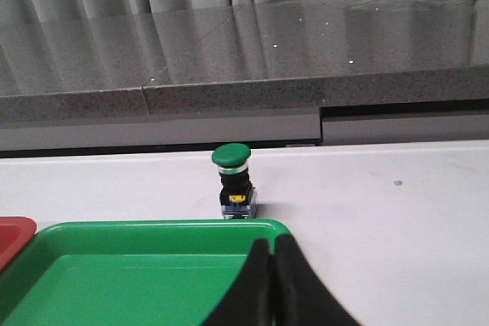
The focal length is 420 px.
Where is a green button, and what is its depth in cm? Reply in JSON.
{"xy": [231, 155], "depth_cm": 39.6}
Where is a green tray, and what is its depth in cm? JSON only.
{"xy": [97, 294], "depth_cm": 36.2}
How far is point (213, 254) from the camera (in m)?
0.39
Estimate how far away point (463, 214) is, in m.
0.40
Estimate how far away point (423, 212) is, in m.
0.41
